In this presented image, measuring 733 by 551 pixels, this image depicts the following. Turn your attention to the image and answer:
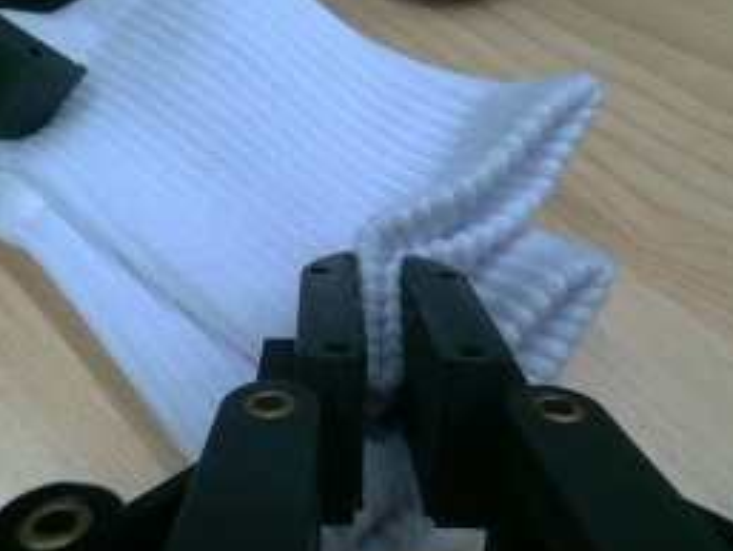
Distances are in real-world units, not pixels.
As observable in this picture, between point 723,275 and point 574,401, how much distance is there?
3.39 inches

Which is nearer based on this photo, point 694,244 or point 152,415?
point 152,415

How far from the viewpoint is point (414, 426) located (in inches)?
3.41

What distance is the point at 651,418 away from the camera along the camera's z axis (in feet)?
0.398

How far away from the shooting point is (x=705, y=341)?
0.130 m

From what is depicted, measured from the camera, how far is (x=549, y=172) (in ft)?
0.411

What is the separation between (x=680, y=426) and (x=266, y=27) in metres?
0.124

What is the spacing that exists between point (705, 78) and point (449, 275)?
11.5cm

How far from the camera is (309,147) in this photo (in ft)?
0.424

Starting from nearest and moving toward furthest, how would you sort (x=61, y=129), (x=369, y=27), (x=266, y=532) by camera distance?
(x=266, y=532), (x=61, y=129), (x=369, y=27)

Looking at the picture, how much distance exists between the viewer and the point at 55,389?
0.116m

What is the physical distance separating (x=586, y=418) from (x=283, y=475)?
3.3 cm

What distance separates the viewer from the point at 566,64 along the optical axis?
0.547 feet

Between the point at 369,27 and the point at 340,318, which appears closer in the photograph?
the point at 340,318

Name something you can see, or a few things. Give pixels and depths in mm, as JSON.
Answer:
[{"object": "ribbed cuff", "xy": [380, 321], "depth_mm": 99}]

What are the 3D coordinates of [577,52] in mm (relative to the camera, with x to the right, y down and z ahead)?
(56, -59, 169)

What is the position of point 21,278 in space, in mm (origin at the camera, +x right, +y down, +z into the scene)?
(-69, 1, 119)

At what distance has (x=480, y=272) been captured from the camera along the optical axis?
112 mm
